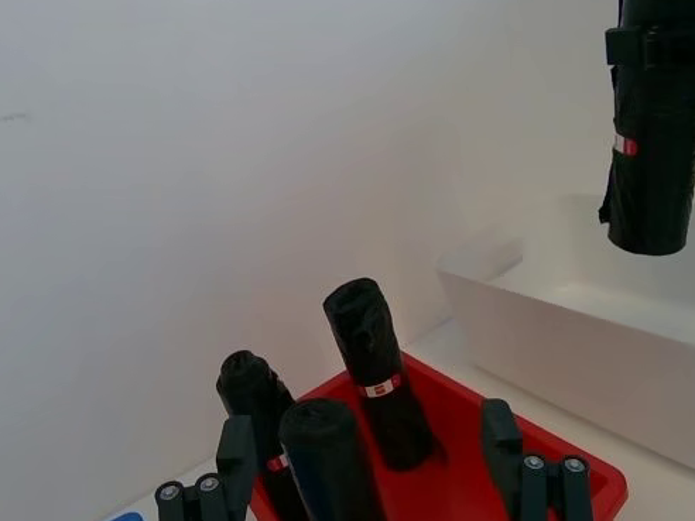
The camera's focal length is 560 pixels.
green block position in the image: Not in frame.
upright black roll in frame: Yes.
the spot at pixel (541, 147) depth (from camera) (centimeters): 68.2
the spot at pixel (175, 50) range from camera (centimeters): 45.7
